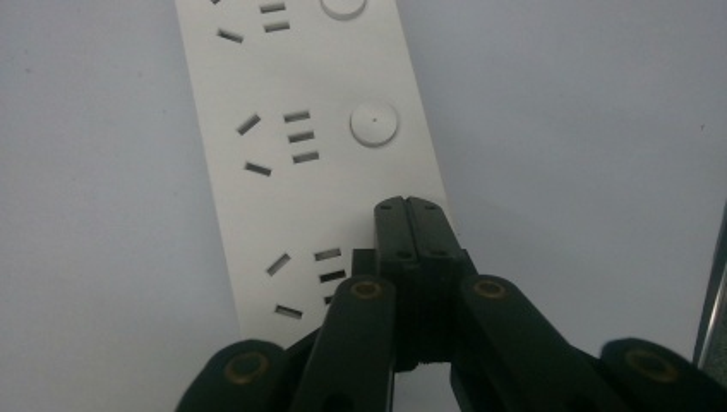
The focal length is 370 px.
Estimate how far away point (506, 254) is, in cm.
14.6
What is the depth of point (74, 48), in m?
0.138
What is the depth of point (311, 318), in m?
0.104
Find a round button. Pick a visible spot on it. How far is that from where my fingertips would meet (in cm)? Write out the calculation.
Where the fingertips would meet: at (392, 227), depth ~ 11.2 cm
Round button: at (372, 122), depth ~ 11.1 cm
Ahead = object depth - fingertip depth = 11.1 - 11.2 = -0.1 cm
Right of the fingertips ~ -0.6 cm
Down from the fingertips ~ -3.1 cm
Distance = sqrt(ahead**2 + right**2 + down**2) = sqrt((-0.1)**2 + (-0.6)**2 + (-3.1)**2) = 3.2 cm
